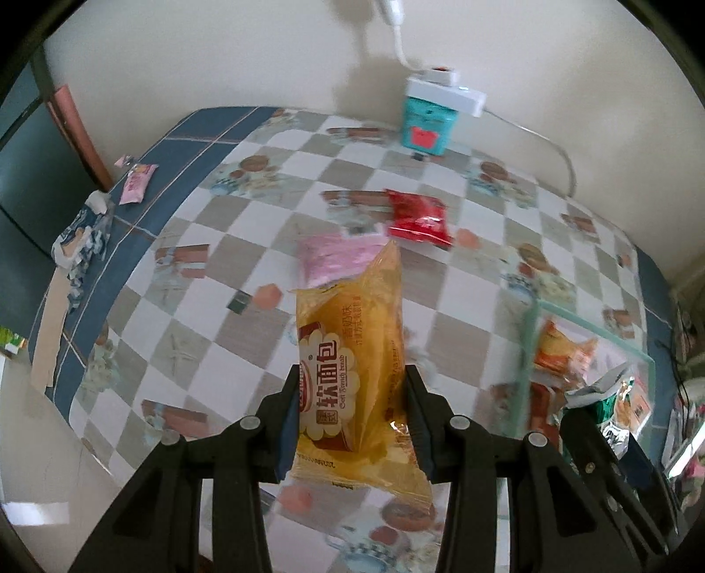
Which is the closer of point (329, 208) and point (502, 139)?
point (329, 208)

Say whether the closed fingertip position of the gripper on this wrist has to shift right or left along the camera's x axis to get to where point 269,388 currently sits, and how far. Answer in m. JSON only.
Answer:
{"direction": "left", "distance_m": 0.075}

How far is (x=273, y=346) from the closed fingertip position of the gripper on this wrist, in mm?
142

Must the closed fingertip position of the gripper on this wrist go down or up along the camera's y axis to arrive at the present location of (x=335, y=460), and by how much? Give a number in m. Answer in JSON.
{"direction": "down", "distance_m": 0.028}

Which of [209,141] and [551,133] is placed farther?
[209,141]

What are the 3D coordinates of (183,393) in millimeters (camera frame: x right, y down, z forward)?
(-171, 92, 226)

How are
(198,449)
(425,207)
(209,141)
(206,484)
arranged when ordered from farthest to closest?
(209,141) → (425,207) → (206,484) → (198,449)

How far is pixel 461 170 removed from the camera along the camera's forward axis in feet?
1.201

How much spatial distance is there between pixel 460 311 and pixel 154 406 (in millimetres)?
344

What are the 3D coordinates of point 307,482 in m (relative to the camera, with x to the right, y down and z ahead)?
(-0.039, 0.159, 0.199)

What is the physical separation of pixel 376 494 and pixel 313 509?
0.059m

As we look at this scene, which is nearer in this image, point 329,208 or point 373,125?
point 329,208

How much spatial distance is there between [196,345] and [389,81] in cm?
48.5

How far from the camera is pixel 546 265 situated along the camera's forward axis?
297mm

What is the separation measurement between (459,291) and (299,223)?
0.658 ft

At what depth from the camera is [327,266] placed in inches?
9.95

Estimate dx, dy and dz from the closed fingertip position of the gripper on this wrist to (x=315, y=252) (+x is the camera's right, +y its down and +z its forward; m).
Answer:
(-0.035, -0.084, 0.128)

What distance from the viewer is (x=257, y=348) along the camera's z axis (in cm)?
25.0

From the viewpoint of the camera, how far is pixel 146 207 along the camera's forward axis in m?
0.333

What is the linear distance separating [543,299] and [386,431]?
0.961 feet

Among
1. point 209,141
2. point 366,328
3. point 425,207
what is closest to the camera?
point 366,328

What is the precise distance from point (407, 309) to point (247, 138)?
0.406m

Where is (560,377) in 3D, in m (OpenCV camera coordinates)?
(0.222, 0.079, 0.217)

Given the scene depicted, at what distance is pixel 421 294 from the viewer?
0.907 ft

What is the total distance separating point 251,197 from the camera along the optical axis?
331 mm

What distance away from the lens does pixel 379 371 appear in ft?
0.320

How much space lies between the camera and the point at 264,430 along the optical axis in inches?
2.93
